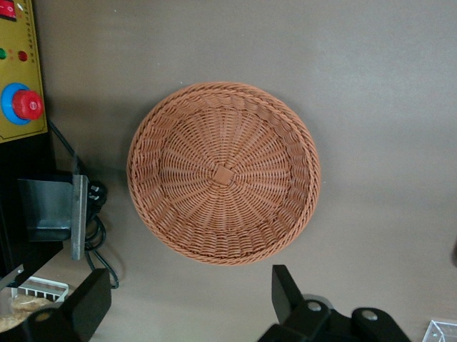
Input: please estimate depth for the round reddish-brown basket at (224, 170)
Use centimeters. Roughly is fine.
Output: 45 cm
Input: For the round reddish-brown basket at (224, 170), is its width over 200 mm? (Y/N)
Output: Y
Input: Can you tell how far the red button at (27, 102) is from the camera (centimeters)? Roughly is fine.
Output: 39 cm
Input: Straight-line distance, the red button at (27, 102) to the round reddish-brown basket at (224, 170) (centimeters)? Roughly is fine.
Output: 30 cm
